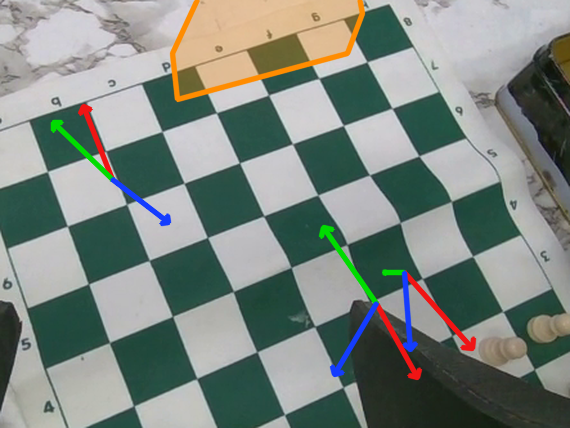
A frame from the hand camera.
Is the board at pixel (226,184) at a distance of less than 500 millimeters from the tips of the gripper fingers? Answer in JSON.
{"value": true}

